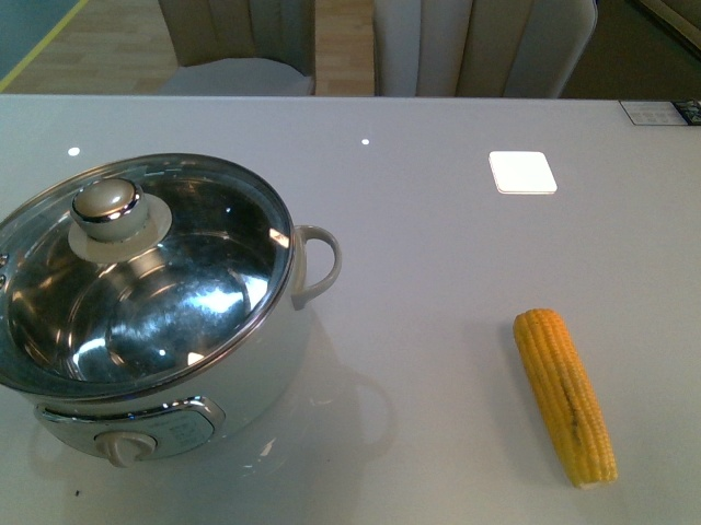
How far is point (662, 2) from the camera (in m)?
1.307
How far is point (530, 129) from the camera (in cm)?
62.6
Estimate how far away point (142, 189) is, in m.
0.315
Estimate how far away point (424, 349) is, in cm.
45.7
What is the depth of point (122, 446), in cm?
28.9
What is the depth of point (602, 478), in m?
0.337
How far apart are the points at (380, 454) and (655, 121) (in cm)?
72.3
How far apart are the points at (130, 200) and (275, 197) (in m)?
0.121
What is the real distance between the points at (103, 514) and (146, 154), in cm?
31.2
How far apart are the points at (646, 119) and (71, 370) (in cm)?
88.6
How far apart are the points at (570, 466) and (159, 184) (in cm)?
40.4
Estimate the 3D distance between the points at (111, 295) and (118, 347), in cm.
5.4
